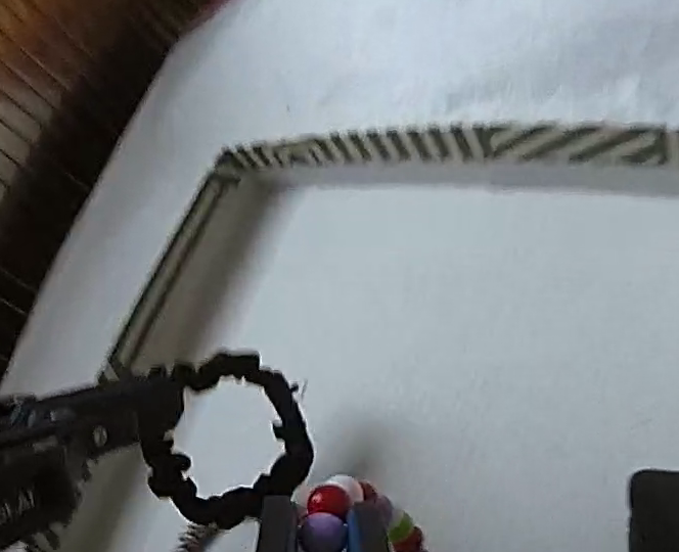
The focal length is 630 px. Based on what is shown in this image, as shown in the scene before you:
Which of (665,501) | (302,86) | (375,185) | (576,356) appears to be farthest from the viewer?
(302,86)

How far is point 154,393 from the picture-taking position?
0.650 ft

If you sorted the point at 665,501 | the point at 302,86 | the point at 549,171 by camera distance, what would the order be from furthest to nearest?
the point at 302,86 → the point at 549,171 → the point at 665,501

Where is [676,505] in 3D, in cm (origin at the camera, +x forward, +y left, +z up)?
(13.5, -8.7, -5.5)

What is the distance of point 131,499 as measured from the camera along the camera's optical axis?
26.6 centimetres

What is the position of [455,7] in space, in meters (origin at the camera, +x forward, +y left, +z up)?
(0.310, -0.062, 0.145)

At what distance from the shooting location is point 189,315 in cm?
30.7

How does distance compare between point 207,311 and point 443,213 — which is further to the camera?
point 207,311

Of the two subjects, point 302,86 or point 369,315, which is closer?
point 369,315

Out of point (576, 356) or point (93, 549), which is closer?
point (576, 356)

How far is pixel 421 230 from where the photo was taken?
10.59 inches

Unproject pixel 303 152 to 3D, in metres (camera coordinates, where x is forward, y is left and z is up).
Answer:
(0.300, 0.017, 0.060)

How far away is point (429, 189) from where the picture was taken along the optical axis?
279 millimetres

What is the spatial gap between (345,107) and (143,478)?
0.223 meters

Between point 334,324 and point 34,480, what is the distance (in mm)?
158

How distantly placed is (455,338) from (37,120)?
0.452 metres

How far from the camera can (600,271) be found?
0.708 feet

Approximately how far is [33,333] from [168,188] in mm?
138

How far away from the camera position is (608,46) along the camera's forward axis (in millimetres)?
256

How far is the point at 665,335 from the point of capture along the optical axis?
190 mm

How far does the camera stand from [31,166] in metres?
0.509

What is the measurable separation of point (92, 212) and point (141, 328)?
187 millimetres

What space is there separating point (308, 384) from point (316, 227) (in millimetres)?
85
